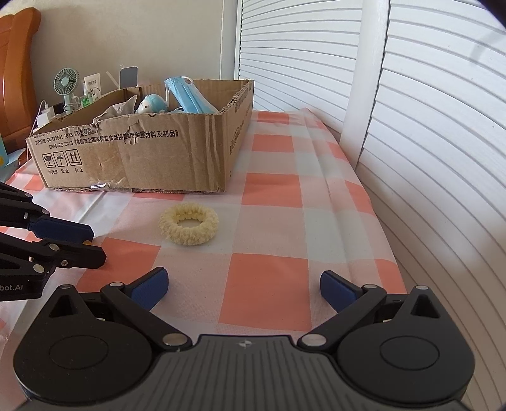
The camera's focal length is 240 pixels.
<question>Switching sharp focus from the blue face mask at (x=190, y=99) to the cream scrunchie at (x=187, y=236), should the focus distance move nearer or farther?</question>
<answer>nearer</answer>
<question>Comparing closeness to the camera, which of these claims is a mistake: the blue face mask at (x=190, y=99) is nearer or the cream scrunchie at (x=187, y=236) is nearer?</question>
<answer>the blue face mask is nearer</answer>
